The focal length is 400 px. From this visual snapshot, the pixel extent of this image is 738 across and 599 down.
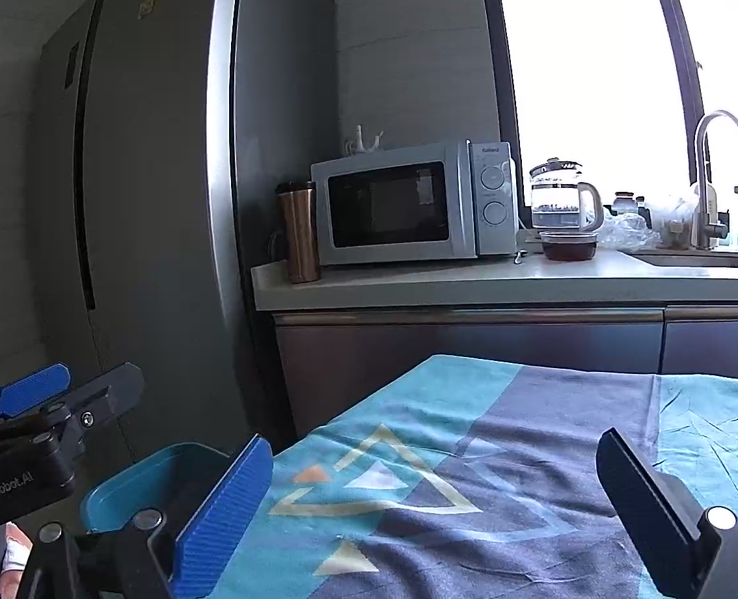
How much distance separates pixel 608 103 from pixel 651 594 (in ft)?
4.477

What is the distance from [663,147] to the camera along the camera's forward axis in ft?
3.233

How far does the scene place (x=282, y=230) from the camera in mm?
798

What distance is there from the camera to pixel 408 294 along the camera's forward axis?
66.3 centimetres

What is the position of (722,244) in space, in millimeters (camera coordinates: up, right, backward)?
(192, 1037, -837)

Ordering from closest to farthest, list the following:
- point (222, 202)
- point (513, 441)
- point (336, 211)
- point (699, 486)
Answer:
point (699, 486) < point (513, 441) < point (222, 202) < point (336, 211)

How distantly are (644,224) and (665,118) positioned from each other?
1.545 ft

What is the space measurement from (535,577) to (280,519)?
172 millimetres

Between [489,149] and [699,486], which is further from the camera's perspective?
[489,149]

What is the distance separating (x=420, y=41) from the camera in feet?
3.494

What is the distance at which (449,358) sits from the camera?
20.13 inches

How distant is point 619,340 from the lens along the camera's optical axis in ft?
1.816

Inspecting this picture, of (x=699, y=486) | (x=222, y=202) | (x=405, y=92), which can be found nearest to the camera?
(x=699, y=486)

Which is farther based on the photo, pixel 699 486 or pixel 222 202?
pixel 222 202

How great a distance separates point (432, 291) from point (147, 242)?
0.579 m

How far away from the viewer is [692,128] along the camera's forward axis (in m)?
0.916

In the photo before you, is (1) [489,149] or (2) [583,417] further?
(1) [489,149]

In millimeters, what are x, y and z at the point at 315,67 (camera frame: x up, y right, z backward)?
(673, -177, -1019)

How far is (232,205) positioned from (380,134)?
1.741 feet

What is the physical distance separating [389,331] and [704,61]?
1.452m

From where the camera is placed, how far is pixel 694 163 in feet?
3.078

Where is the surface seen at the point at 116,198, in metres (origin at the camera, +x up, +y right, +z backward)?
(0.230, -0.572, -0.745)

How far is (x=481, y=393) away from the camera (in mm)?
402
